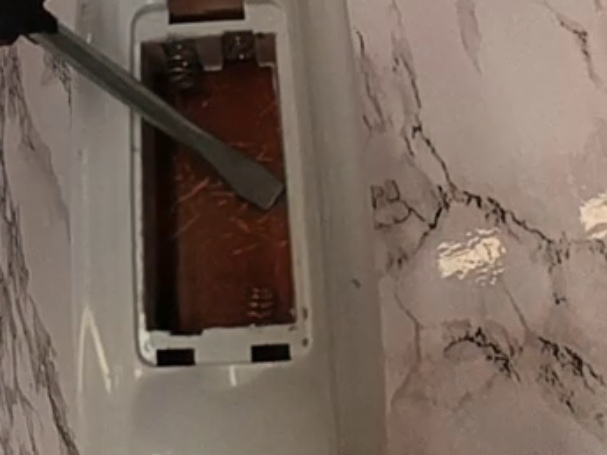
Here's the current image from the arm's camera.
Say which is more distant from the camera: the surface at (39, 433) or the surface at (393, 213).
The surface at (39, 433) is farther.
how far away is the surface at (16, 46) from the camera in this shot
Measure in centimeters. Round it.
It's about 34 centimeters away.
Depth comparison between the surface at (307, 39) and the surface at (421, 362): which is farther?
The surface at (421, 362) sits farther back.
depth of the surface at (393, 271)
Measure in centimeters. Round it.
I'd estimate 16 centimeters.
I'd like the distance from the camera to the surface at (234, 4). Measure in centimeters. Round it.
Estimated at 9 centimeters.
